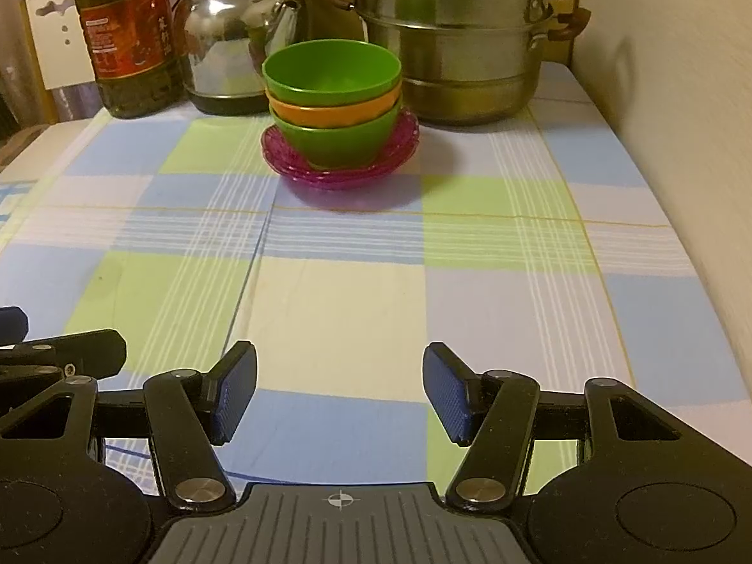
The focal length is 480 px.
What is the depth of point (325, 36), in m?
0.816
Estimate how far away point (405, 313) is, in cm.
41.3
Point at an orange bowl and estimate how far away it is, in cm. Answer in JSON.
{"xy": [346, 114], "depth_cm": 47.1}
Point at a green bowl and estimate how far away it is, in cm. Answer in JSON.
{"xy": [332, 71], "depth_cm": 56.2}
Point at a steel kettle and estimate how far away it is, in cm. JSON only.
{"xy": [243, 13], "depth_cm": 63.3}
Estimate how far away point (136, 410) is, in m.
0.083
